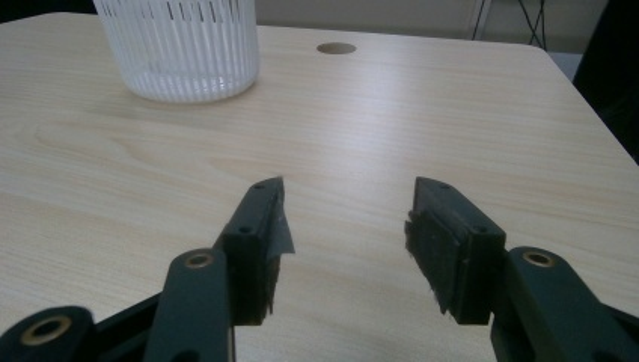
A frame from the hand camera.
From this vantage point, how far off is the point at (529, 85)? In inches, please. 12.2 inches.
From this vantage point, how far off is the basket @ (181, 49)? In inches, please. 10.2 inches.
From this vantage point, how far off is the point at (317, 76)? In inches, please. 13.2 inches.
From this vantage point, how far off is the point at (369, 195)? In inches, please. 7.6 inches.
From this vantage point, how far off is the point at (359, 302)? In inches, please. 5.6 inches.
